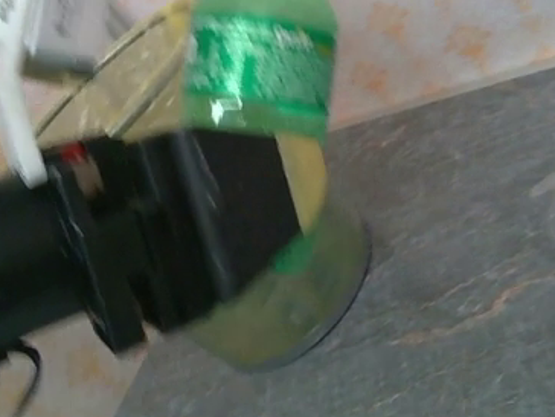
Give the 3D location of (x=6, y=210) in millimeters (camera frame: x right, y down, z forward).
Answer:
(-86, 0, 190)

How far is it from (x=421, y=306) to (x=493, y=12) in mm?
331

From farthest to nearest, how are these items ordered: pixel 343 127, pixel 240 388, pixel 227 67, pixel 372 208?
pixel 343 127
pixel 372 208
pixel 240 388
pixel 227 67

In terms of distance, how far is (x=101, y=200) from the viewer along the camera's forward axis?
185 millimetres

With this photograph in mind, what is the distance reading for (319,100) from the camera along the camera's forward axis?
230 millimetres

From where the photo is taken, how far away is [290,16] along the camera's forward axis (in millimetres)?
221

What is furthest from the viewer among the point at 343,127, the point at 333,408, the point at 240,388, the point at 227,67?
the point at 343,127

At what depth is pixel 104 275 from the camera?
176 millimetres

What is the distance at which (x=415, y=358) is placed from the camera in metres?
0.483

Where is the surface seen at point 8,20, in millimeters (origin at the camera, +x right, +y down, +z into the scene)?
(-85, -59, 184)

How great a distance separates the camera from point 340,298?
1.833 ft

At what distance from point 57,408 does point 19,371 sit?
0.222 ft

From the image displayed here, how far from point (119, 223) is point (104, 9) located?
7.2 cm

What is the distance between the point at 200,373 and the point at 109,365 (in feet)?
0.663

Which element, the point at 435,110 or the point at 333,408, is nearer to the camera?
the point at 333,408

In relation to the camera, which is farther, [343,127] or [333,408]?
[343,127]

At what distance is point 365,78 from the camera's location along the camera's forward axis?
76.8cm

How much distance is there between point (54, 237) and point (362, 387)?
0.366 meters

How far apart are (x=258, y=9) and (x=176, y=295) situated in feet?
0.356

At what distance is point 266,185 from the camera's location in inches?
7.78

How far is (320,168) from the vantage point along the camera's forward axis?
22.2 cm

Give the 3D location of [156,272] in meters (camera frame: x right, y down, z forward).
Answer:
(-0.037, 0.020, 0.186)

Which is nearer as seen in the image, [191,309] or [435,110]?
[191,309]
